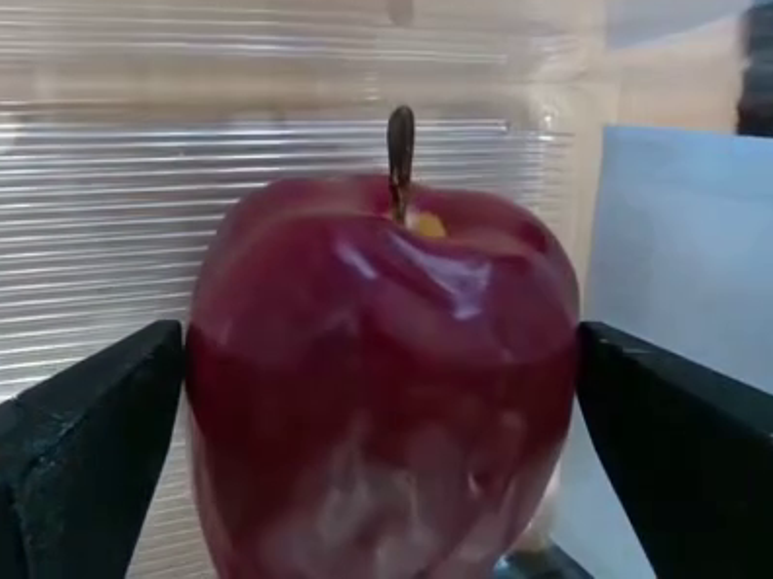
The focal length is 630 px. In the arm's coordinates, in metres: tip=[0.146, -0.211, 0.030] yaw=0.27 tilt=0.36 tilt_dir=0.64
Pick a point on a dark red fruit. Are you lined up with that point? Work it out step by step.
Dark red fruit: pixel (381, 394)
Where the gripper would land: (374, 344)
Offset right in the picture ≈ -0.008 m
Offset up in the picture ≈ 0.001 m
Picture right, in the arm's axes = (cos(yaw), sin(yaw)) = (cos(0.27), sin(0.27)) = (0.964, 0.267)
Picture up, in the arm's axes = (-sin(yaw), cos(yaw)) = (-0.267, 0.964)
Move = offset right · picture right + offset up · picture up = -0.008 · (0.964, 0.267) + 0.001 · (-0.267, 0.964) = (-0.008, -0.001) m
New position = tip + move = (0.146, -0.211) + (-0.008, -0.001) = (0.138, -0.212) m
Distance to move = √((-0.008)² + (-0.001)²) = 0.008 m
Lined up (within 0.02 m)? 0.008 < 0.02, so yes
